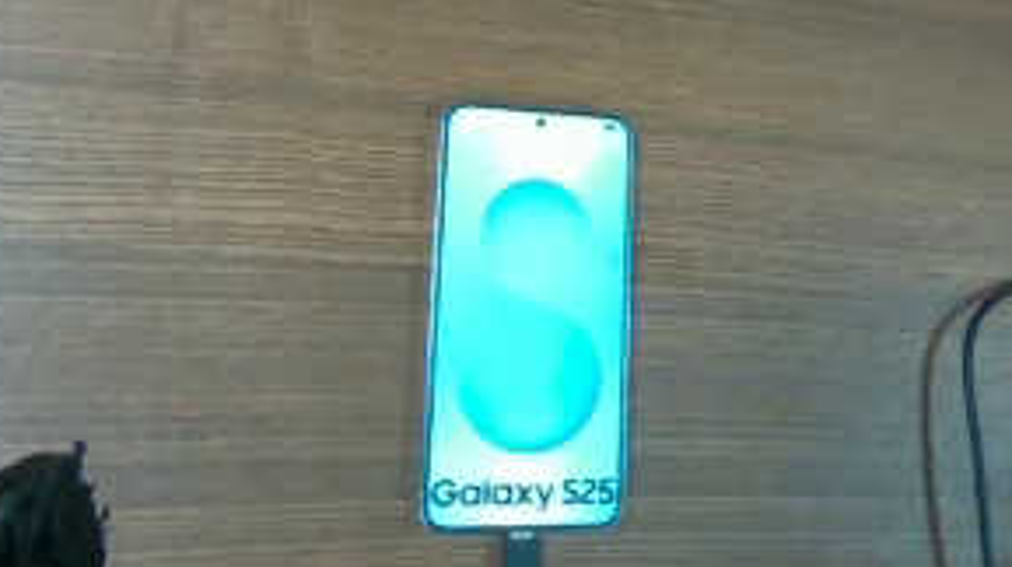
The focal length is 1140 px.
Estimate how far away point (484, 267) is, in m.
0.397
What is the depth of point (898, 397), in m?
0.450
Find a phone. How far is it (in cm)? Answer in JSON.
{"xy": [527, 386], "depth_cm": 39.4}
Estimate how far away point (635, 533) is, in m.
0.405
